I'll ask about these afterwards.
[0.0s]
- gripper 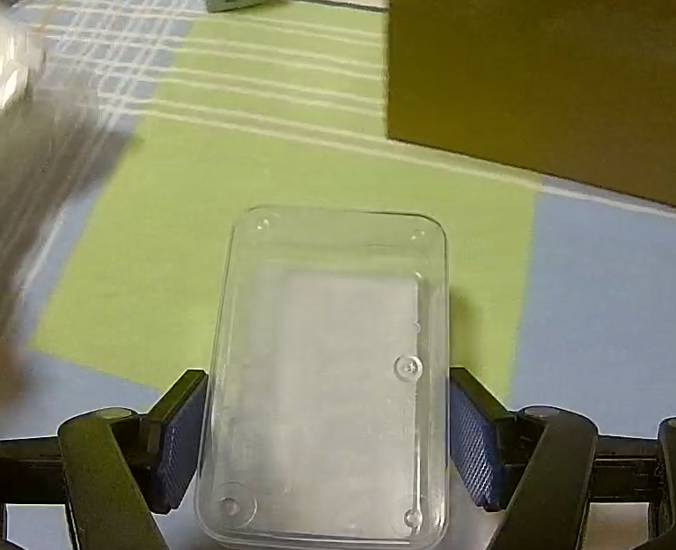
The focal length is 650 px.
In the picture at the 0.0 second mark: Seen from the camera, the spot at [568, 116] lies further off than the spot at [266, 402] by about 5.9 cm.
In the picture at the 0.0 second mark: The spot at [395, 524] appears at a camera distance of 12.1 cm.
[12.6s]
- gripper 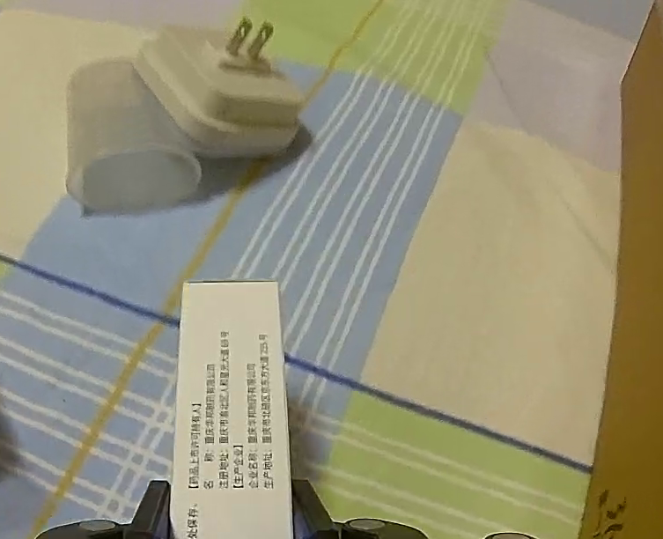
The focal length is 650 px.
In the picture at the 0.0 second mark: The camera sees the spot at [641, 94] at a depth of 17.2 cm.
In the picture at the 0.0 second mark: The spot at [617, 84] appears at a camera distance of 17.1 cm.
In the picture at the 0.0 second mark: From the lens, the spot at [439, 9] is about 16.9 cm away.
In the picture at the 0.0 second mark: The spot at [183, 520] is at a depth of 15.7 cm.
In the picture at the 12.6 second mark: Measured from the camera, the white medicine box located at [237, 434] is 13.4 cm away.
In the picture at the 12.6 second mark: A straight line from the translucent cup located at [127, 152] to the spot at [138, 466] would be 12.2 cm long.
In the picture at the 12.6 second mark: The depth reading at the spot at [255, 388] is 14.2 cm.
